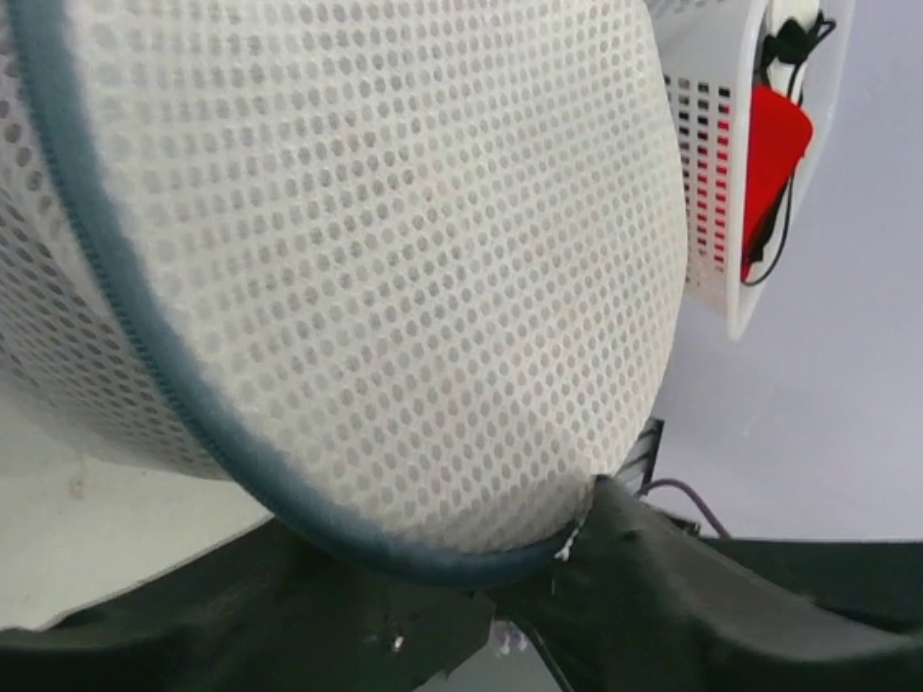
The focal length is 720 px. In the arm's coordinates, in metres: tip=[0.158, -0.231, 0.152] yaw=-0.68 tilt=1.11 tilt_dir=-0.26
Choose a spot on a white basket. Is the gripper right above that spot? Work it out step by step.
White basket: at (712, 32)
Where the gripper would land: (67, 348)
Error right in the picture ≈ 0.354 m
Error up in the picture ≈ 0.077 m
Picture right, in the arm's axes = (cos(yaw), sin(yaw)) = (cos(-0.68), sin(-0.68)) = (0.778, -0.629)
Picture up, in the arm's axes = (-sin(yaw), cos(yaw)) = (0.629, 0.778)
Move = error right · picture right + error up · picture up = 0.354 · (0.778, -0.629) + 0.077 · (0.629, 0.778) = (0.324, -0.163) m
Goal = tip + move = (0.158, -0.231) + (0.324, -0.163) = (0.482, -0.394) m
Distance to move = √(0.324² + (-0.163)²) = 0.363 m
Lined up (within 0.02 m)? 0.363 ≥ 0.02, so no
